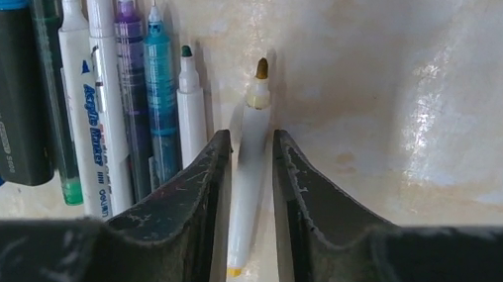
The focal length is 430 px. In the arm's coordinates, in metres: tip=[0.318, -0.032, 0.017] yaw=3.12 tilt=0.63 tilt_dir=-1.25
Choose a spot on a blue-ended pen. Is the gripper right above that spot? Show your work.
Blue-ended pen: at (163, 163)
Going straight down, the gripper lands at: (253, 137)
Offset right in the picture ≈ -0.034 m
Offset up in the picture ≈ -0.013 m
Picture right, in the arm's axes = (cos(yaw), sin(yaw)) = (cos(3.12), sin(3.12)) = (-1.000, 0.022)
Picture up, in the arm's axes = (-sin(yaw), cos(yaw)) = (-0.022, -1.000)
Move = offset right × picture right + offset up × picture up = -0.034 × (-1.000, 0.022) + (-0.013) × (-0.022, -1.000) = (0.034, 0.012) m
Target = tip + move = (0.318, -0.032) + (0.034, 0.012) = (0.352, -0.020) m
Length of the move = √(0.034² + 0.012²) = 0.036 m
Lined up (within 0.02 m)? 0.036 ≥ 0.02, so no
